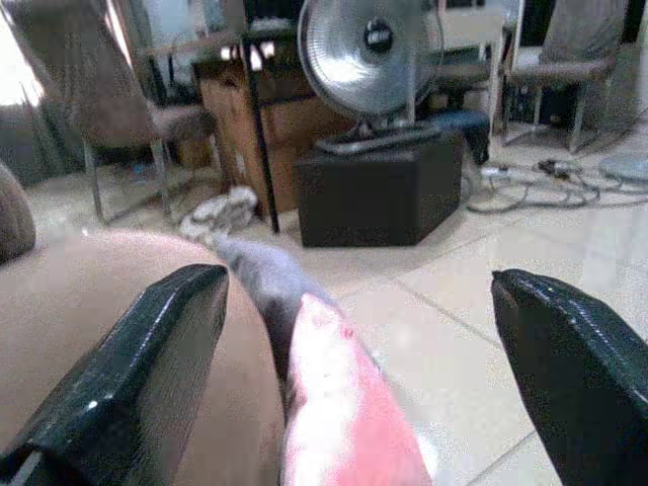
Q1. Is pixel <250, 144> less than 90 cm out from the lens?
A1. no

Q2. What's the depth to pixel <258, 166>?
A2. around 124.2 cm

Q3. Range to pixel <84, 21>?
A3. around 104.5 cm

Q4. Estimate how far from the lens pixel <186, 427> is.
A4. around 8.2 cm

Q5. Work out how far pixel <258, 166> is from pixel <186, 427>.
A5. around 120.3 cm

